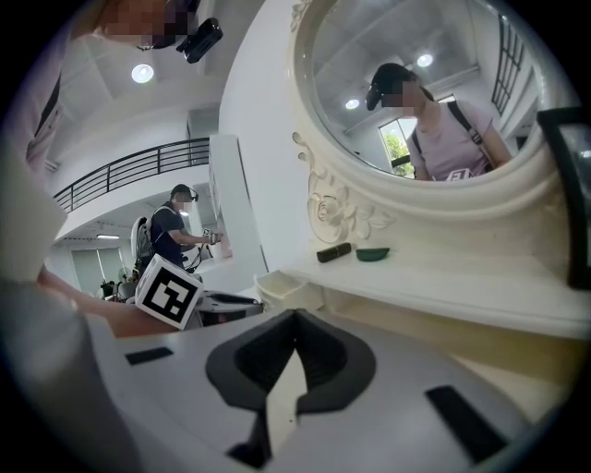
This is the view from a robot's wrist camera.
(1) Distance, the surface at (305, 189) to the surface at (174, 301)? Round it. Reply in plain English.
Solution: The Euclidean distance from the surface at (305, 189) to the surface at (174, 301) measures 44 cm.
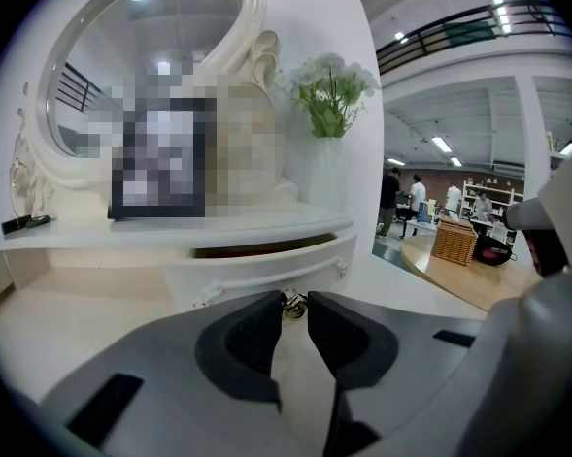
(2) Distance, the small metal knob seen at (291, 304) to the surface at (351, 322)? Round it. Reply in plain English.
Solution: The Euclidean distance from the small metal knob seen at (291, 304) to the surface at (351, 322) measures 5 cm.
